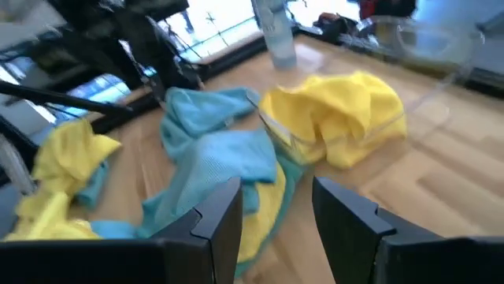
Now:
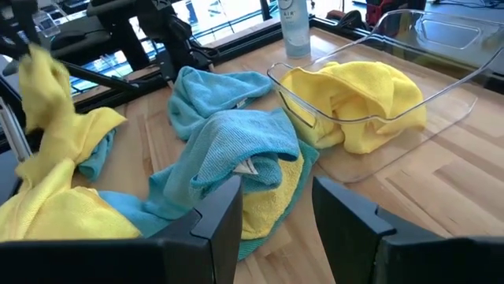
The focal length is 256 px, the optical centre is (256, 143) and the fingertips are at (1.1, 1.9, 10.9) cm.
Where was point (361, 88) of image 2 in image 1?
[337, 104]
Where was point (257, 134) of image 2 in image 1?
[233, 161]
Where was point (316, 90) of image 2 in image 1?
[295, 108]
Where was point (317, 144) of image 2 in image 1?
[300, 161]
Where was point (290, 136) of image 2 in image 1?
[268, 160]
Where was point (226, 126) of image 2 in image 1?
[205, 155]
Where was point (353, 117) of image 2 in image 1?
[331, 134]
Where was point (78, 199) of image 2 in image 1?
[70, 234]
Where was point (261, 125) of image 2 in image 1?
[240, 149]
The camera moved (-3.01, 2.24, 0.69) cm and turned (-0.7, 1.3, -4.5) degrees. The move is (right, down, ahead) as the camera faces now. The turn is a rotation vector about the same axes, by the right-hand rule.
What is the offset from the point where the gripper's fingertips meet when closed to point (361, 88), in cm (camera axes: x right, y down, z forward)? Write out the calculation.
Same point in image 1: (337, 104)
Lens distortion: small
With the camera's turn undone = (337, 104) rotated by (0.7, -1.3, 4.5) degrees = (334, 107)
Shift in x = 334 - 361 = -27 px
Pixels from centre = 334 - 256 = 78 px
Depth = (focal length · move right - pixels from centre · move ahead) / shift = (256 · (-3.01) - 78 · 0.69) / (-27) = (-770.56 - 53.82) / (-27) = -824.38 / (-27) = 30.5 cm
Right of the camera = (x - centre x) · depth / focal length = (361 - 256) · 30.5 / 256 = 12.5 cm
Down from the camera = (y - centre y) · depth / focal length = (88 - 143) · 30.5 / 256 = -6.6 cm
From the fingertips = (right, down, depth) - fingertips = (12.5, -6.6, 30.5) - (1.1, 1.9, 10.9) = (11.4, -8.5, 19.6) cm
Between the fingers? no
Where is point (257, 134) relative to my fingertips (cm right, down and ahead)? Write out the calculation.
Same point in image 1: (233, 161)
Lens distortion: small
With the camera's turn undone = (233, 161) rotated by (0.7, -1.3, 4.5) degrees = (226, 156)
Shift in x = 226 - 257 = -31 px
Pixels from centre = 226 - 256 = -30 px
Depth = (focal length · move right - pixels from centre · move ahead) / shift = (256 · (-3.01) - (-30) · 0.69) / (-31) = (-770.56 - (-20.7)) / (-31) = -749.86 / (-31) = 24.2 cm
Right of the camera = (x - centre x) · depth / focal length = (257 - 256) · 24.2 / 256 = 0.1 cm
Down from the camera = (y - centre y) · depth / focal length = (134 - 143) · 24.2 / 256 = -0.9 cm
From the fingertips = (right, down, depth) - fingertips = (0.1, -0.9, 24.2) - (1.1, 1.9, 10.9) = (-1.0, -2.8, 13.3) cm
Between the fingers? no
